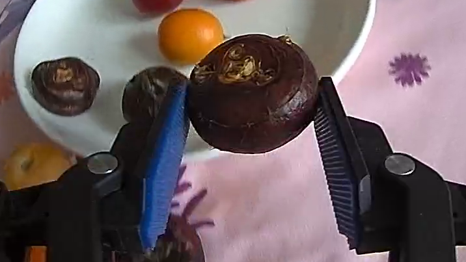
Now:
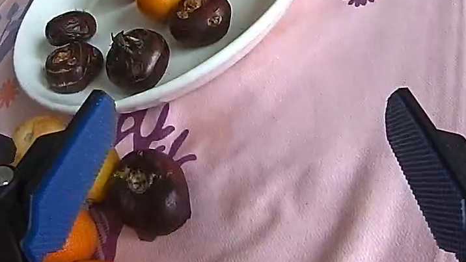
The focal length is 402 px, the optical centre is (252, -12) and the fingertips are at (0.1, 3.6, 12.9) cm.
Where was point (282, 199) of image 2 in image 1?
out of view
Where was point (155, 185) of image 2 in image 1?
[172, 257]
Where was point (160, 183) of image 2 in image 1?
[177, 255]
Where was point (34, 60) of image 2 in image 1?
[35, 68]
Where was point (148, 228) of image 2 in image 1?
out of view
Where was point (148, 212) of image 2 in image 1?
out of view
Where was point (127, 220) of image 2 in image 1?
out of view
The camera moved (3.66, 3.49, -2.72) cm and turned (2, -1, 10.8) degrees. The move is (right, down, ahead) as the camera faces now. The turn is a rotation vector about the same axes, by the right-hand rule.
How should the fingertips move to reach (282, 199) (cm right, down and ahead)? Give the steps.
Match in image 1: out of view, so can't triangulate
Depth: about 16.7 cm
Right of the camera: about 1.4 cm
Down from the camera: about 9.7 cm
Offset = (right, down, depth) - fingertips = (1.4, 9.7, 16.7) - (0.1, 3.6, 12.9) = (1.3, 6.1, 3.8) cm
Would the fingertips close on that exact spot? no
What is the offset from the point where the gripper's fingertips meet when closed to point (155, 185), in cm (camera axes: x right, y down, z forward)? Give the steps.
Match in image 1: (172, 257)
Lens distortion: too large to triangulate
Depth: about 17.1 cm
Right of the camera: about -4.7 cm
Down from the camera: about 9.4 cm
Offset = (right, down, depth) - fingertips = (-4.7, 9.4, 17.1) - (0.1, 3.6, 12.9) = (-4.8, 5.8, 4.2) cm
Would the fingertips close on that exact spot? no
